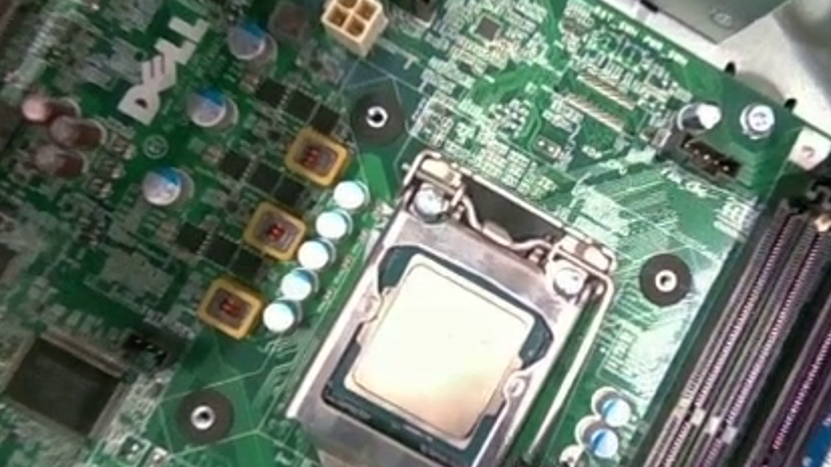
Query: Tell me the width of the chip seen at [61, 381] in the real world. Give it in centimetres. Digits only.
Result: 2.2
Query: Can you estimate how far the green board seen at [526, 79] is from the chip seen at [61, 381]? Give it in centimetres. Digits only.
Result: 12.0
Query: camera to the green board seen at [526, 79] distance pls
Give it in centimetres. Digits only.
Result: 18.3
